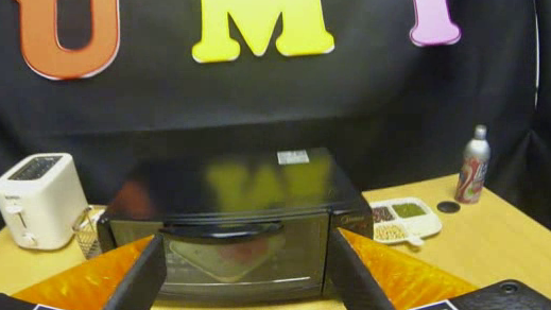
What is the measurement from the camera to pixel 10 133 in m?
0.664

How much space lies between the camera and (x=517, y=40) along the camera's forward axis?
779mm

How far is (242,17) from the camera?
2.317 ft

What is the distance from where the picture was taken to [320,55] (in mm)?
765

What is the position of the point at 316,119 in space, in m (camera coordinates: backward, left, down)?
(-0.804, -0.100, -0.095)

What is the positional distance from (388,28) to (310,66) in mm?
238

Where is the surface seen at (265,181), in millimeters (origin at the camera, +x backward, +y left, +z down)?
(-457, 12, 40)

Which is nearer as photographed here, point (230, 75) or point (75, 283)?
point (75, 283)

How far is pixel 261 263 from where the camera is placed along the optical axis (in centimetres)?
40.4

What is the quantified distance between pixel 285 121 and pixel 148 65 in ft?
1.150

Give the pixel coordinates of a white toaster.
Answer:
(37, 201)

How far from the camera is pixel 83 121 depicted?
700mm

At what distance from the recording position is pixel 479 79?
84.0cm

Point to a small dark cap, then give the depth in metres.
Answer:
[448, 205], 0.654 metres

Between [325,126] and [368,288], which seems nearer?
[368,288]

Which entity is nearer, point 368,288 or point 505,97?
point 368,288

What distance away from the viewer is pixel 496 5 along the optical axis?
2.469 feet

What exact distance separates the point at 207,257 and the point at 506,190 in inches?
39.81

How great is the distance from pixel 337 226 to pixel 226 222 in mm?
123

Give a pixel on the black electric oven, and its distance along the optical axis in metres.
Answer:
(235,205), 0.393 metres
